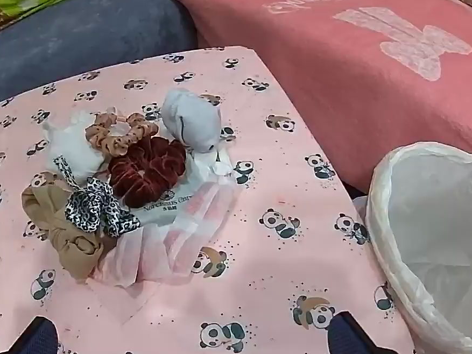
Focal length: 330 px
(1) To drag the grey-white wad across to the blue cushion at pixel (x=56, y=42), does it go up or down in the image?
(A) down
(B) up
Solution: B
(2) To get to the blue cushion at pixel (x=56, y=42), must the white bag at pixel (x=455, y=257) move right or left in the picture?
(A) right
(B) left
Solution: B
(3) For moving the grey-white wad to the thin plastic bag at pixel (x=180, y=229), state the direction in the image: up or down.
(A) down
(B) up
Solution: A
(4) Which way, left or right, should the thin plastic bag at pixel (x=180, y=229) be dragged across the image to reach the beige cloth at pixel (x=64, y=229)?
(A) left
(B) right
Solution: A
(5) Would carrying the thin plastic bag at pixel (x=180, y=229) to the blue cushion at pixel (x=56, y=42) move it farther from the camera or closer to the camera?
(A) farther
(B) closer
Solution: A
